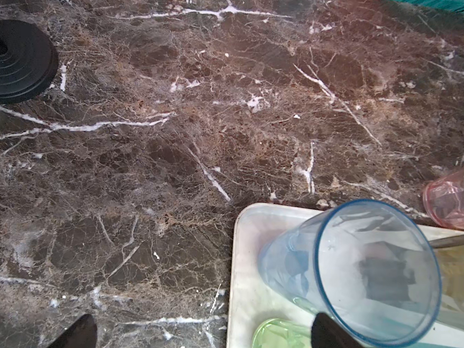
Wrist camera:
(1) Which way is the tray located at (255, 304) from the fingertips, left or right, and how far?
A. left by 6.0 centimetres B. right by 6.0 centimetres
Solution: B
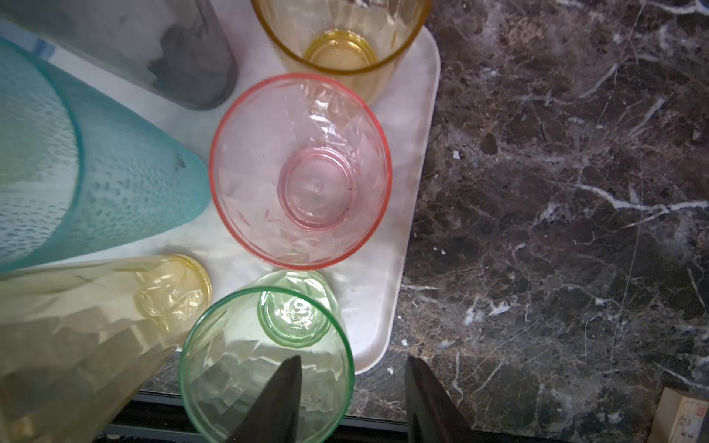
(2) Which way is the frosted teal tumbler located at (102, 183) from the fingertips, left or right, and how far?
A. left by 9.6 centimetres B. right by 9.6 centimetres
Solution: A
